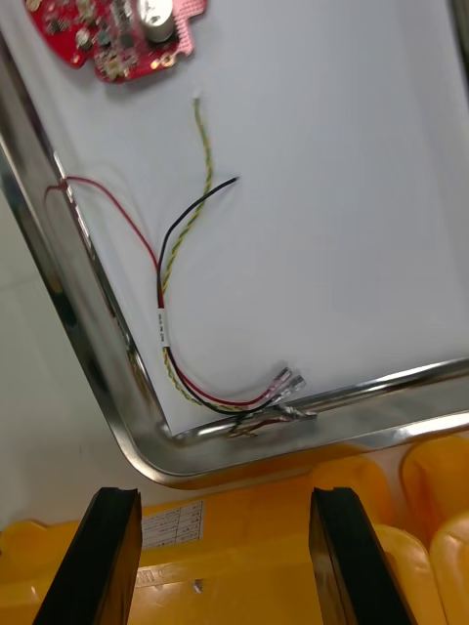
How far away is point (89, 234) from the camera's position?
226mm

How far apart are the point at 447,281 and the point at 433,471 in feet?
0.363

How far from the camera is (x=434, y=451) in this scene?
229 millimetres

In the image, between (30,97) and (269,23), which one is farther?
(30,97)

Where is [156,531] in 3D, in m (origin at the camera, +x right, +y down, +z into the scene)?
(-0.044, 0.139, 0.241)

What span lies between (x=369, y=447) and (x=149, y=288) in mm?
153

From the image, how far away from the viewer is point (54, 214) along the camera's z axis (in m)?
0.211

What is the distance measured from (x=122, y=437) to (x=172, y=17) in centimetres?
22.0

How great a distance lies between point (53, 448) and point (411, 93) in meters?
0.314

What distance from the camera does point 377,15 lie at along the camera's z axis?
0.181m

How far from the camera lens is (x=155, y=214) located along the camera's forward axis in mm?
219

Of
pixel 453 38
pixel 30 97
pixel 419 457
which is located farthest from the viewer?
pixel 419 457

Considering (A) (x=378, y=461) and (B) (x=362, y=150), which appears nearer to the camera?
(B) (x=362, y=150)

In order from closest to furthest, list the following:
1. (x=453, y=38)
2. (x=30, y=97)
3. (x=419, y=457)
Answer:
1. (x=453, y=38)
2. (x=30, y=97)
3. (x=419, y=457)

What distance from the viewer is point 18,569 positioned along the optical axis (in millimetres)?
245

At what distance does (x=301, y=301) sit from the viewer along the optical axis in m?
0.222

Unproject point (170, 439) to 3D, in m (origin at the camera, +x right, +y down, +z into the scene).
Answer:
(-0.036, 0.082, 0.248)

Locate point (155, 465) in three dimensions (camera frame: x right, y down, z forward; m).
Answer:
(-0.042, 0.092, 0.231)

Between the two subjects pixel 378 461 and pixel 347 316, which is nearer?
pixel 347 316

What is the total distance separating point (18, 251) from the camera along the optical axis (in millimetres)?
241

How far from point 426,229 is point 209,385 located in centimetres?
15.3

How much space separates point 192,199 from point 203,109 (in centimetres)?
4.6

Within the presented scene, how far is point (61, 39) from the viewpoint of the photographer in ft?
0.620
